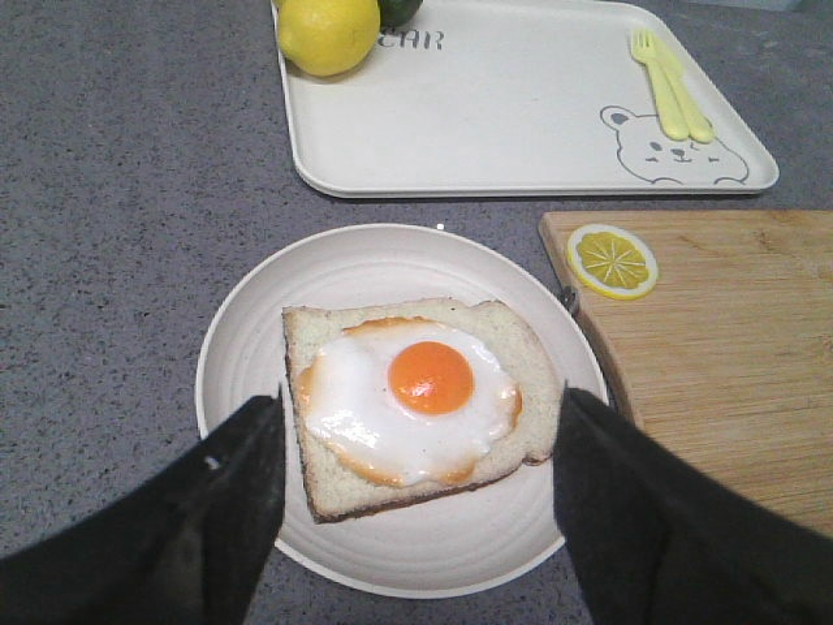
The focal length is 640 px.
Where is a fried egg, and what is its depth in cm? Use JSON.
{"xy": [409, 397], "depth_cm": 30.0}
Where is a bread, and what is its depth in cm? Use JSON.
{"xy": [340, 495], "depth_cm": 27.5}
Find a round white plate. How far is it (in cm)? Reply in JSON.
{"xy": [464, 543], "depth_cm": 28.4}
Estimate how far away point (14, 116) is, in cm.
40.4
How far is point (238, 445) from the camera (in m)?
0.092
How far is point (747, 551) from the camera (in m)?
0.068
